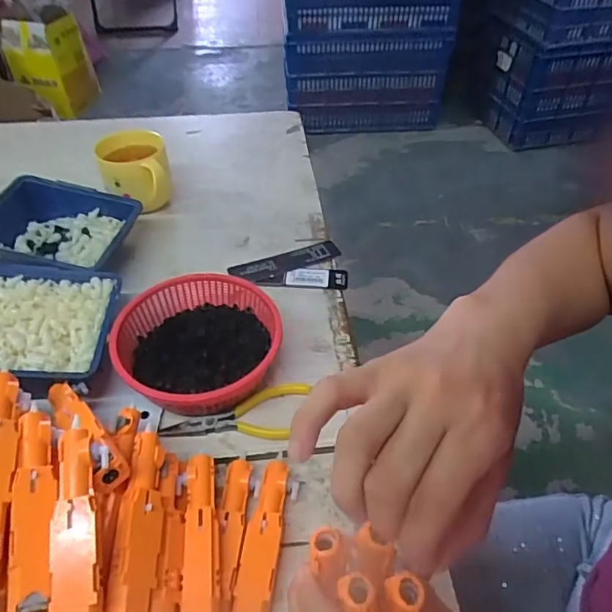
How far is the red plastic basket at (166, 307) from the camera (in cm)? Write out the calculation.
Edges: (108, 344), (282, 344)
Physical span ≈ 14.8 cm
Span in pixels = 282 - 108 = 174 px
Focal length ≈ 510 px
Depth = focal length · physical span / span in pixels = 510 · 14.8 / 174 = 43.4 cm
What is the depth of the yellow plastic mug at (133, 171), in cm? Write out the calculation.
Edges: (143, 129), (144, 213)
Physical span ≈ 9.7 cm
Span in pixels = √((144 - 143)² + (213 - 129)²) = 84 px
Depth = focal length · physical span / span in pixels = 510 · 9.7 / 84 = 58.9 cm
